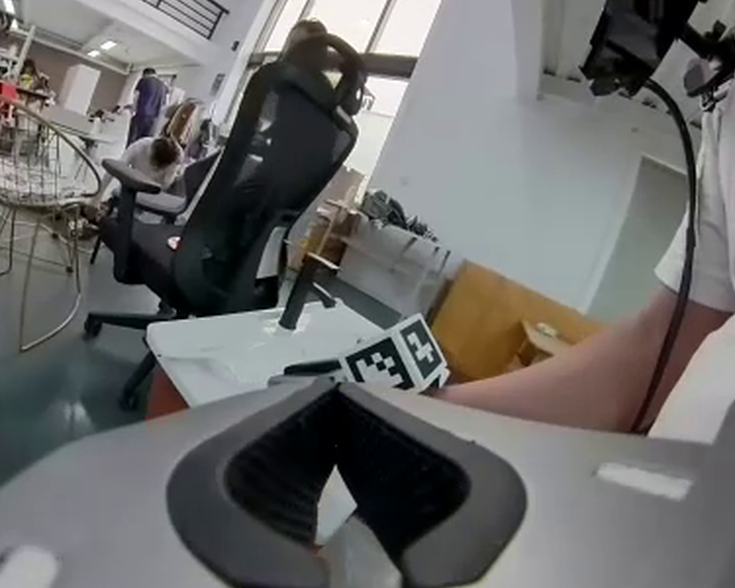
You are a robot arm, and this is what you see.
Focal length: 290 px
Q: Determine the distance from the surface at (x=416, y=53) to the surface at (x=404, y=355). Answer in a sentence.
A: From the surface at (x=416, y=53) to the surface at (x=404, y=355) it is 165.7 in.
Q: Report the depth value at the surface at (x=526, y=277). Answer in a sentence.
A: The z-distance from the camera to the surface at (x=526, y=277) is 103.8 in.
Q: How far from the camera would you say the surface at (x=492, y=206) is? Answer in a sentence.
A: The surface at (x=492, y=206) is at a depth of 105.7 in.
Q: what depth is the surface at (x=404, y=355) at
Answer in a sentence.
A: The surface at (x=404, y=355) is at a depth of 10.6 in.
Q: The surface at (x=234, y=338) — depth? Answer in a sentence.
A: The surface at (x=234, y=338) sits 21.2 in from the camera.
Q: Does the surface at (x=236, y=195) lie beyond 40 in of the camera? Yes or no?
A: no
